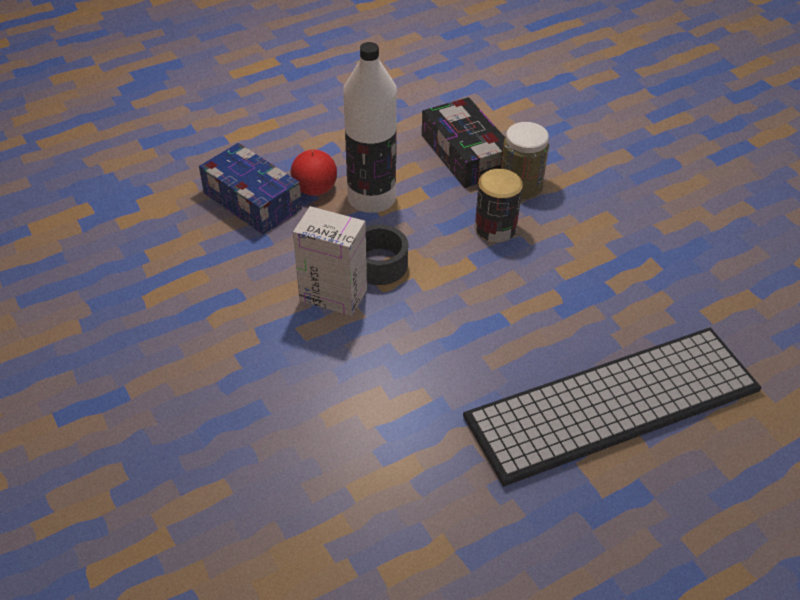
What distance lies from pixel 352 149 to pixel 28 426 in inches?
26.62

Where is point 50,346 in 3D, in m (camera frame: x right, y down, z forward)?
(-0.545, 0.073, 1.485)

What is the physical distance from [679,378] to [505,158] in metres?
0.505

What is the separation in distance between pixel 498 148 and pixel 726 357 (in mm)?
557

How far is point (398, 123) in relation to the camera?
1882mm

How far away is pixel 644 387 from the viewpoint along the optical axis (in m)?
1.423

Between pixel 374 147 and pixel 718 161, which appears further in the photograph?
pixel 718 161

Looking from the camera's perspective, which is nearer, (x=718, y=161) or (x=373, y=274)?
(x=373, y=274)

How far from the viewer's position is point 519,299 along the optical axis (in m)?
1.562

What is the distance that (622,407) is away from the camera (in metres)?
1.398

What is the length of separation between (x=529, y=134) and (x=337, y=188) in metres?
0.361

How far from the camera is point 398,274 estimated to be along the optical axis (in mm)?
1580

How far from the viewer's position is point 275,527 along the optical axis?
1.274 meters

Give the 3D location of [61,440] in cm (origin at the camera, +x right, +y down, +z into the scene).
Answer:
(-48.6, 20.2, 136.6)

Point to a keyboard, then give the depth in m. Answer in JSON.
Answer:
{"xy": [608, 405], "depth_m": 1.396}

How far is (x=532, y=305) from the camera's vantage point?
1.553 meters

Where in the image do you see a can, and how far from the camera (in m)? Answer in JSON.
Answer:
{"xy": [498, 205], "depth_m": 1.586}

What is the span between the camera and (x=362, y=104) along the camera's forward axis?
60.37 inches

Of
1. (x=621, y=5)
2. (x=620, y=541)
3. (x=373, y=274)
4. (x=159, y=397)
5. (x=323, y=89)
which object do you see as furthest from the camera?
(x=621, y=5)
